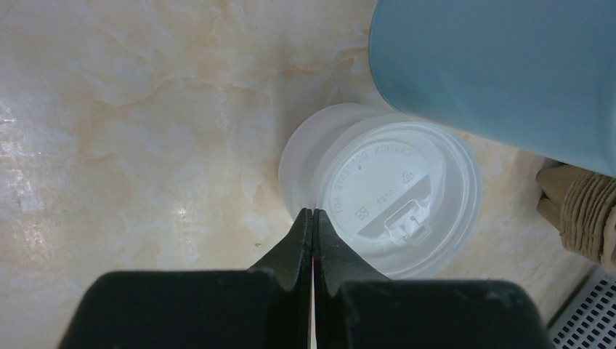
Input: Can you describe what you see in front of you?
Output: White translucent plastic lids lie overlapping on a beige, marble-patterned surface, just beyond your dark gripper. A large light blue object fills the upper right, with brown ribbed items and a grey perforated object at the right edge.
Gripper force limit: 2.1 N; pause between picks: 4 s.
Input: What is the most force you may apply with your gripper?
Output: The gripper force limit is 2.1 N.
Input: What depth would a depth sensor at the camera report for the top lid at (396, 195)? (in centimetres)
Output: 16.9 centimeters
Input: Answer this for the image: the surface at (582, 150) closer to the camera than the surface at (216, 147)?
Output: yes
Input: Compute the depth of the surface at (228, 188) in camera coordinates. (in centimetres)
Output: 20.2 centimeters
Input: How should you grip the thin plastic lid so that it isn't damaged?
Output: Gently, by its rim
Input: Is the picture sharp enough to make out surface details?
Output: Yes, it is fairly clear, and even raised details on pale plastic can be made out.
